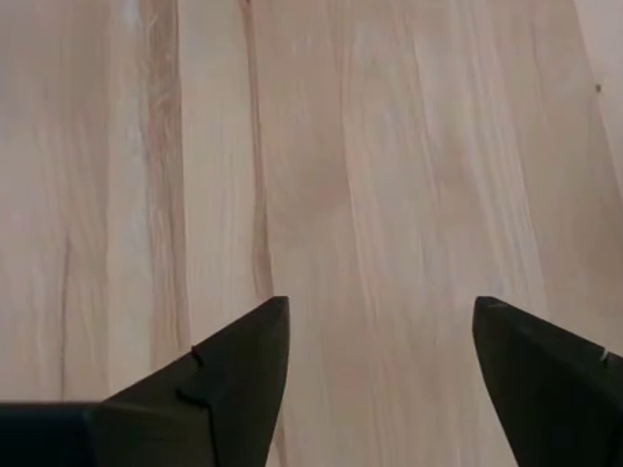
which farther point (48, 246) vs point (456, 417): Point (48, 246)
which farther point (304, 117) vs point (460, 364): Point (304, 117)
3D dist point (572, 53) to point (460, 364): 182 millimetres
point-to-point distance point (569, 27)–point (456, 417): 221 millimetres
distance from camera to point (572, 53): 236 millimetres
